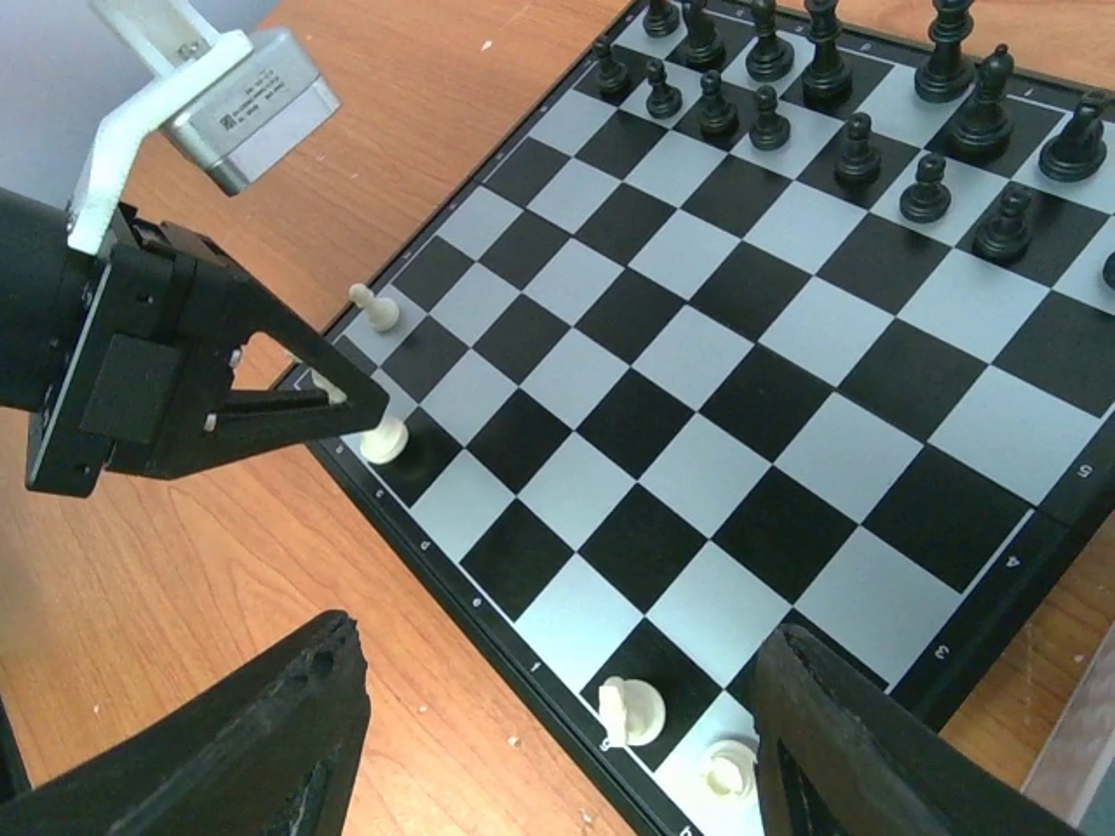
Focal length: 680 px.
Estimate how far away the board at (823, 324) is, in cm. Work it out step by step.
Actual size ~ 28.0 cm
Edge pixels: (498, 668), (1054, 81)
Size in pixels = sqrt((1054 - 498)**2 + (668 - 81)**2) = 809 px
Depth = focal length * actual size / size in pixels = 680 * 28.0 / 809 = 23.5 cm
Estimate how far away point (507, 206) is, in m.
0.309
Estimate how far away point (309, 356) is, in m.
0.216
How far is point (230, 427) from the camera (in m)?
0.210
